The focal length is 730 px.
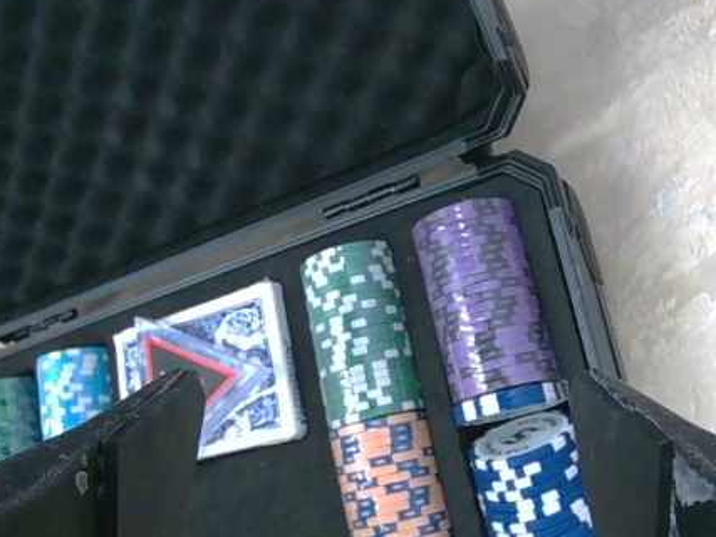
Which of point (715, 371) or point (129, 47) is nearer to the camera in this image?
point (715, 371)

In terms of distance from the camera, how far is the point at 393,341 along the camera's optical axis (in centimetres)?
27.1

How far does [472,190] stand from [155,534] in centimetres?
18.9

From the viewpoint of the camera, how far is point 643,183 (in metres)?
0.295

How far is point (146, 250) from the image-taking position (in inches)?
13.81

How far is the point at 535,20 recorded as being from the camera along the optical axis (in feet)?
1.078

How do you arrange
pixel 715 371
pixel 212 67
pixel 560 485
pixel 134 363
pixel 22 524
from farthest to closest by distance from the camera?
pixel 134 363, pixel 212 67, pixel 715 371, pixel 560 485, pixel 22 524

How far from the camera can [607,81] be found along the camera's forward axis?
309 millimetres

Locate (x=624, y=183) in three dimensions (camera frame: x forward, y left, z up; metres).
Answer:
(0.298, -0.111, 0.035)

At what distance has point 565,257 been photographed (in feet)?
0.832

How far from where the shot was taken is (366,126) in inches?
11.75

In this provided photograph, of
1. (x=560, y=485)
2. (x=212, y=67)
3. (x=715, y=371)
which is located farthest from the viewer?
(x=212, y=67)

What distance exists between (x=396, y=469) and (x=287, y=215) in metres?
0.115

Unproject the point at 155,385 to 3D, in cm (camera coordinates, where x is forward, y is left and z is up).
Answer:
(13.3, 3.7, -2.1)

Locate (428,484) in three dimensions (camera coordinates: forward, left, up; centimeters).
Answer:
(25.6, -2.5, -7.7)

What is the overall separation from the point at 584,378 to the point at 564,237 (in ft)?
0.400

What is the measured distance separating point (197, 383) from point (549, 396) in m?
0.137

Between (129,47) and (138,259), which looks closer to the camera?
(129,47)

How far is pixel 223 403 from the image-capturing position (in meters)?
0.305

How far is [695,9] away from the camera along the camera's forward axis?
11.67 inches

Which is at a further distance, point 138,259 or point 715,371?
point 138,259

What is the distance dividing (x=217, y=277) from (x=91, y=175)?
0.080 metres
